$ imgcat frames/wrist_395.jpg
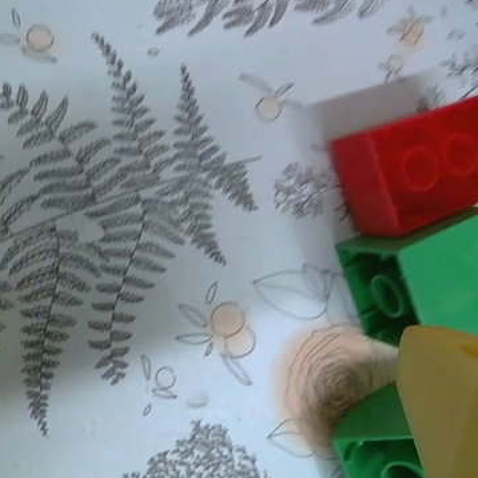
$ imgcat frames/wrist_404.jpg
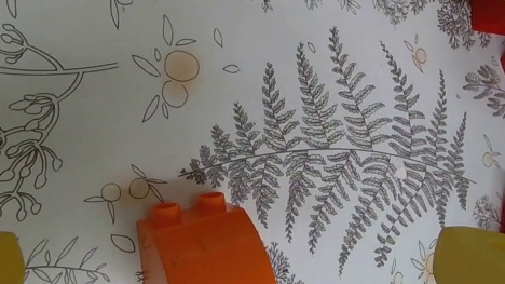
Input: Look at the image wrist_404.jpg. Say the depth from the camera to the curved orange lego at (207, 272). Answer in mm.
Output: 117 millimetres.
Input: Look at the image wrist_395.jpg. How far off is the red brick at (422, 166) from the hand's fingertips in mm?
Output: 97 millimetres.
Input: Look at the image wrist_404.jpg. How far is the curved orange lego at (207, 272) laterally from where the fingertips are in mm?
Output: Left 6 millimetres.
